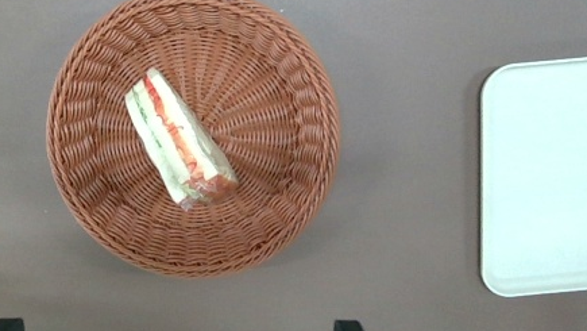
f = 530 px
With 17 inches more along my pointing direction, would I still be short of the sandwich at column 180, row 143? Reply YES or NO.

NO

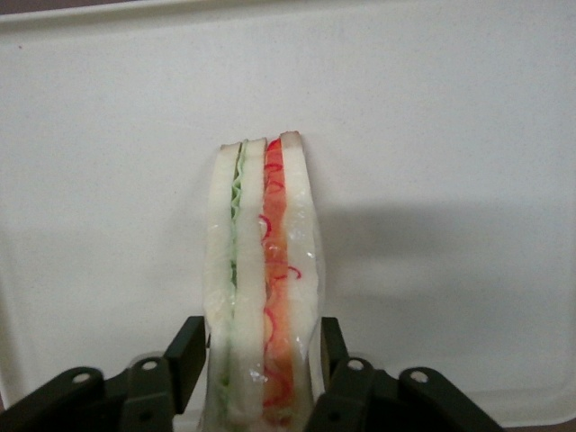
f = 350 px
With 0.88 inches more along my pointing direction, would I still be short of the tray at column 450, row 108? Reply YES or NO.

YES

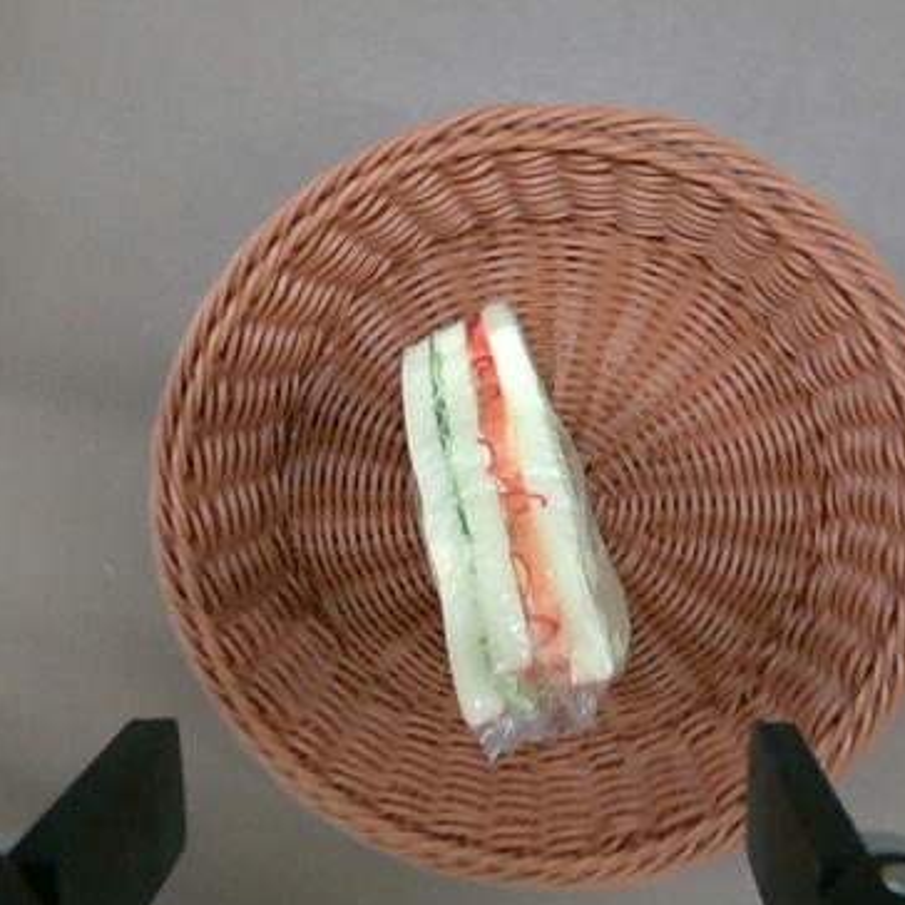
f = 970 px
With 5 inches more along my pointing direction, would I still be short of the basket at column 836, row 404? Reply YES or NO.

YES

